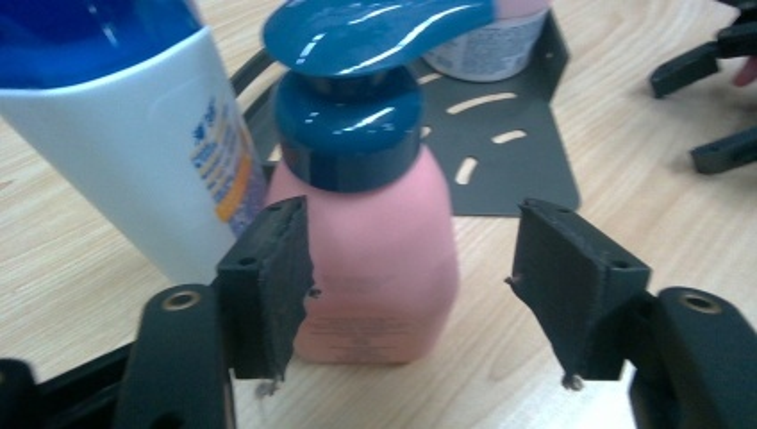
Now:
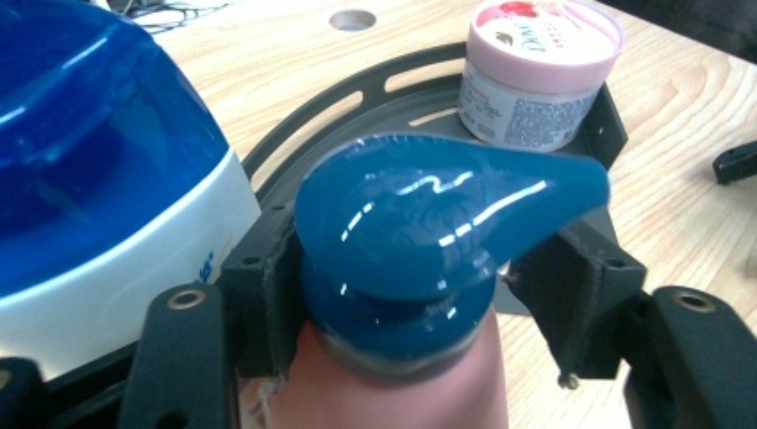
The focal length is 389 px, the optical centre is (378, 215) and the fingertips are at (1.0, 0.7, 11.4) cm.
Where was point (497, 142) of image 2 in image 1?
[455, 72]
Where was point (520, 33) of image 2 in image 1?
out of view
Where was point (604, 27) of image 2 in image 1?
out of view
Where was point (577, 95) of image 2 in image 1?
[524, 19]
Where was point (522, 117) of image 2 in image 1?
[475, 44]
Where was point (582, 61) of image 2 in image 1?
out of view
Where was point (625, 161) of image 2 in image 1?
[573, 83]
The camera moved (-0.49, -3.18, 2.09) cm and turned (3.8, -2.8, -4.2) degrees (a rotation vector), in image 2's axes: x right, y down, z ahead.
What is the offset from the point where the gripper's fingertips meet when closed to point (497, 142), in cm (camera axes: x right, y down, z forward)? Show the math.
Match in image 1: (455, 72)
Lens distortion: small
Corrected for the turn = (455, 72) rotated by (-3.8, 2.8, 4.2) degrees = (482, 106)
Shift in y = 106 - 142 = -36 px
Pixels from centre = 106 - 215 = -109 px
Depth = (focal length * move down - pixels from centre * move ahead) / shift = (389 * (-3.18) - (-109) * 2.09) / (-36) = (-1237.02 - (-227.81)) / (-36) = -1009.21 / (-36) = 28.0 cm
Right of the camera = (x - centre x) * depth / focal length = (497 - 378) * 28.0 / 389 = 8.6 cm
Down from the camera = (y - centre y) * depth / focal length = (142 - 215) * 28.0 / 389 = -5.3 cm
Offset = (right, down, depth) - fingertips = (8.6, -5.3, 28.0) - (1.0, 0.7, 11.4) = (7.6, -6.0, 16.6) cm
Between the fingers? no
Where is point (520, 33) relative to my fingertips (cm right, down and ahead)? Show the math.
Match in image 1: out of view, so can't triangulate
Depth ≈ 24.4 cm
Right of the camera = (x - centre x) * depth / focal length = (520 - 378) * 24.4 / 389 = 8.9 cm
Down from the camera = (y - centre y) * depth / focal length = (33 - 215) * 24.4 / 389 = -11.4 cm
Offset = (right, down, depth) - fingertips = (8.9, -11.4, 24.4) - (1.0, 0.7, 11.4) = (7.9, -12.1, 13.0) cm
Between the fingers? no
